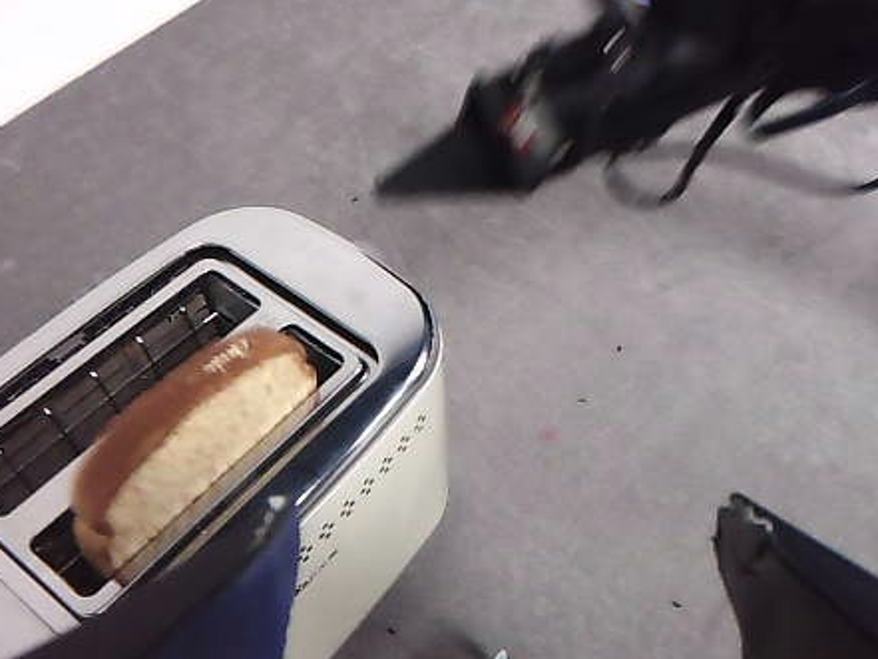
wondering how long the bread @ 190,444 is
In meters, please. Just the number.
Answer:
0.111
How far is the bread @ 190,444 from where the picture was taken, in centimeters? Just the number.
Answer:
34.6
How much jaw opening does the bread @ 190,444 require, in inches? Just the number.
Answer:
1.8
